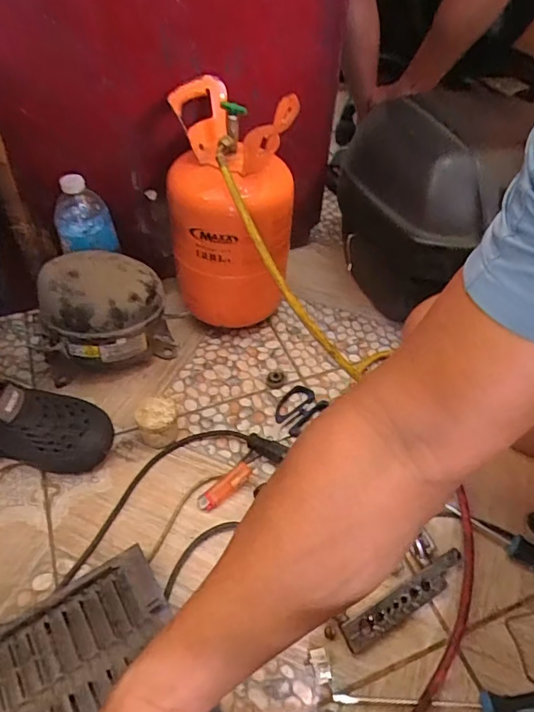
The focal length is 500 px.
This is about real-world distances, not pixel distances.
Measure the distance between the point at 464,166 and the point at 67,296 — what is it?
0.58 metres

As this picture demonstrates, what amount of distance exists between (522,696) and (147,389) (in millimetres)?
596

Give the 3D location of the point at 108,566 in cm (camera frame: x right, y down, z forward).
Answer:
(-17.8, 23.7, 55.9)

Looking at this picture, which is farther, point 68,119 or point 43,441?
point 68,119

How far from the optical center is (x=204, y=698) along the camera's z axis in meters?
0.33

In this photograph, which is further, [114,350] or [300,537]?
[114,350]

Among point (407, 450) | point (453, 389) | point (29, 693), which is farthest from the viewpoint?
point (29, 693)

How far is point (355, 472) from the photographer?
30.8 centimetres

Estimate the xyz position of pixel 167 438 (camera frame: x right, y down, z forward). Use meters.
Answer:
(-0.141, 0.117, 0.704)

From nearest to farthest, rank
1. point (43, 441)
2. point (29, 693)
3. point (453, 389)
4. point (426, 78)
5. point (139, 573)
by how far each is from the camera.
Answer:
point (453, 389) → point (29, 693) → point (139, 573) → point (43, 441) → point (426, 78)

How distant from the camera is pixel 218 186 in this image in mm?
668

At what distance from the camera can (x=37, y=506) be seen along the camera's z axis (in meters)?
0.64

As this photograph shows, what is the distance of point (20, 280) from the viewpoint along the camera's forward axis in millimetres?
834

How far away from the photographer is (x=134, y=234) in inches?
33.07

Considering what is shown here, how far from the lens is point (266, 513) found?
0.32m

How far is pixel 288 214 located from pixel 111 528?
0.49 meters

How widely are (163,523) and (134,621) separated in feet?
0.41

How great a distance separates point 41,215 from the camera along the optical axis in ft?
2.48

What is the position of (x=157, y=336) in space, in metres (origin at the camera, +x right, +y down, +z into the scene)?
(-0.167, -0.030, 0.761)

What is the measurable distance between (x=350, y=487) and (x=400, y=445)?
0.134ft

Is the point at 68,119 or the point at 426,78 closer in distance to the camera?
the point at 68,119

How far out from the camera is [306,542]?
30.9 centimetres

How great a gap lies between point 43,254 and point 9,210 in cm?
8.8
